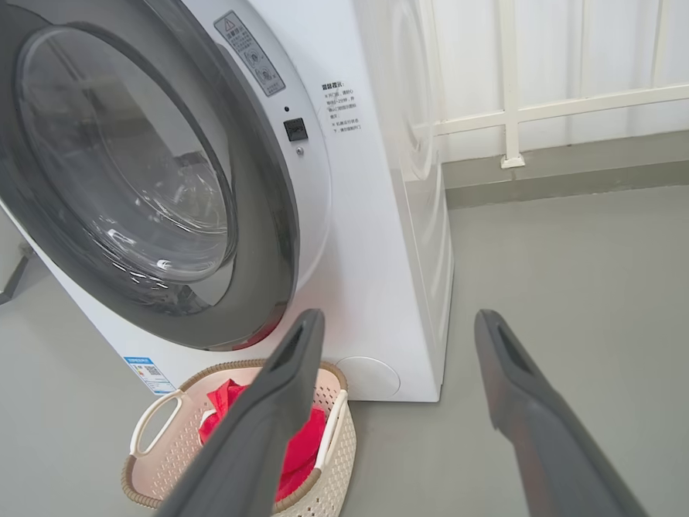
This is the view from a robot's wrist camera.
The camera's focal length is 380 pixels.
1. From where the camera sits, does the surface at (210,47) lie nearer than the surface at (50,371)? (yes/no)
yes
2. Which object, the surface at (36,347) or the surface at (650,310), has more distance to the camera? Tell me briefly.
The surface at (36,347), I'd say.
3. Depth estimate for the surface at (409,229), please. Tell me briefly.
Roughly 48.5 cm.
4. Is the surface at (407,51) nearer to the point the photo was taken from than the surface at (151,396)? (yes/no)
yes
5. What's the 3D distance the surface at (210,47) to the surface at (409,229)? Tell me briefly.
Best guess: 28.3 cm.
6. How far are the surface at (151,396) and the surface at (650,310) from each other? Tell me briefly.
Approximately 106.9 cm.
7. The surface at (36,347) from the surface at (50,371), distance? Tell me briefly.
I'd say 23.4 cm.
